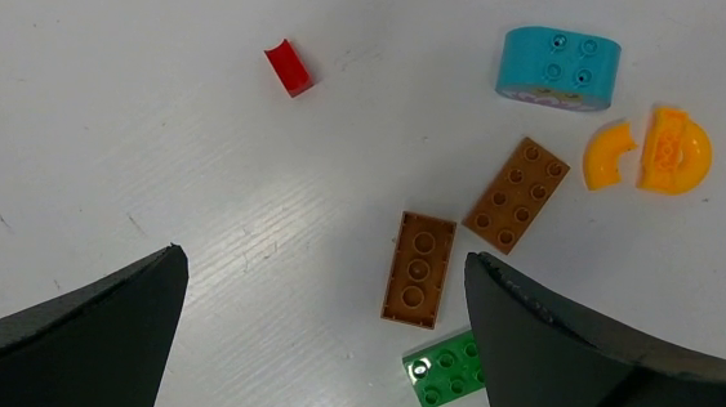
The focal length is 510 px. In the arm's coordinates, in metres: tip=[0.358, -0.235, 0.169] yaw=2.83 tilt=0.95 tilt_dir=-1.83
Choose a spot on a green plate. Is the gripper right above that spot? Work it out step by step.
Green plate: at (449, 370)
Where the gripper would land: (354, 246)
Gap right in the image ~ 0.057 m
Gap up in the image ~ -0.071 m
Image right, in the arm's axes = (cos(yaw), sin(yaw)) = (cos(2.83), sin(2.83)) = (-0.952, 0.307)
Image up, in the arm's axes = (-sin(yaw), cos(yaw)) = (-0.307, -0.952)
Move = gap right * image right + gap up * image up = 0.057 * (-0.952, 0.307) + (-0.071) * (-0.307, -0.952) = (-0.032, 0.085) m
Goal = tip + move = (0.358, -0.235) + (-0.032, 0.085) = (0.326, -0.150) m
Distance to move = sqrt((-0.032)**2 + 0.085**2) = 0.091 m
Lined up (within 0.02 m)? 0.091 >= 0.02, so no
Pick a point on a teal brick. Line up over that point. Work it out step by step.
Teal brick: at (559, 68)
Where the gripper would land: (354, 246)
Gap right in the image ~ 0.109 m
Gap up in the image ~ 0.095 m
Image right, in the arm's axes = (cos(yaw), sin(yaw)) = (cos(2.83), sin(2.83)) = (-0.952, 0.307)
Image up, in the arm's axes = (-sin(yaw), cos(yaw)) = (-0.307, -0.952)
Move = gap right * image right + gap up * image up = 0.109 * (-0.952, 0.307) + 0.095 * (-0.307, -0.952) = (-0.133, -0.057) m
Goal = tip + move = (0.358, -0.235) + (-0.133, -0.057) = (0.225, -0.292) m
Distance to move = sqrt((-0.133)**2 + (-0.057)**2) = 0.145 m
Lined up before moving (within 0.02 m)? 0.145 >= 0.02, so no
